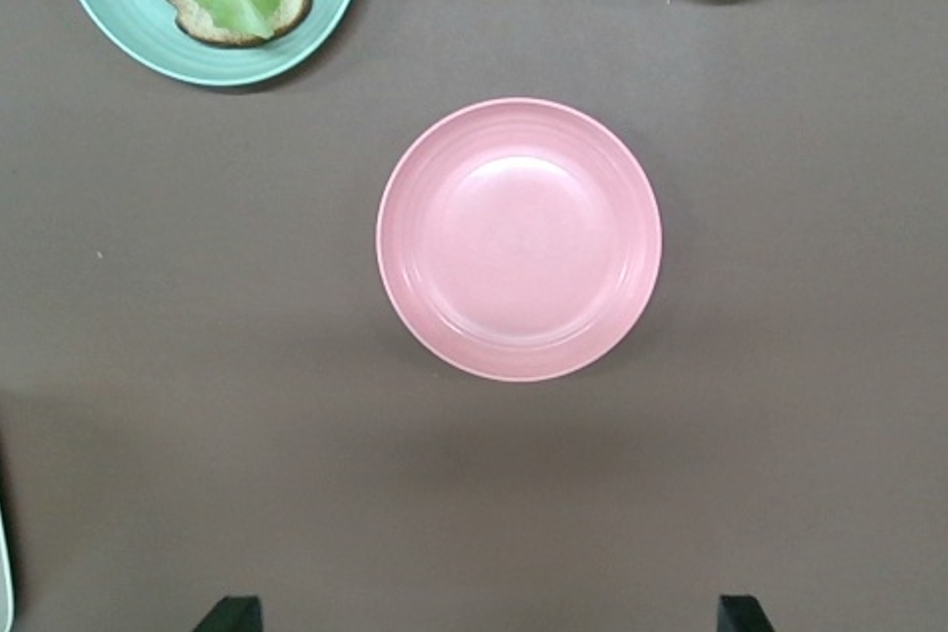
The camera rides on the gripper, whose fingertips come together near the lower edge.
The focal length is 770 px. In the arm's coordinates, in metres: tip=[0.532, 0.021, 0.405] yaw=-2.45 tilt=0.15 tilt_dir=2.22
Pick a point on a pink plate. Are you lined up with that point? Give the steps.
Pink plate: at (517, 239)
Where the gripper would land: (529, 276)
Gap right in the picture ≈ -0.008 m
Gap up in the picture ≈ 0.027 m
Picture right, in the arm's axes = (cos(yaw), sin(yaw)) = (cos(-2.45), sin(-2.45)) = (-0.770, -0.638)
Picture up, in the arm's axes = (-sin(yaw), cos(yaw)) = (0.638, -0.770)
Move = gap right × picture right + gap up × picture up = -0.008 × (-0.770, -0.638) + 0.027 × (0.638, -0.770) = (0.023, -0.016) m
Goal = tip + move = (0.532, 0.021) + (0.023, -0.016) = (0.555, 0.005) m
Distance to move = √(0.023² + (-0.016)²) = 0.028 m
Lined up (within 0.02 m)? 0.028 ≥ 0.02, so no
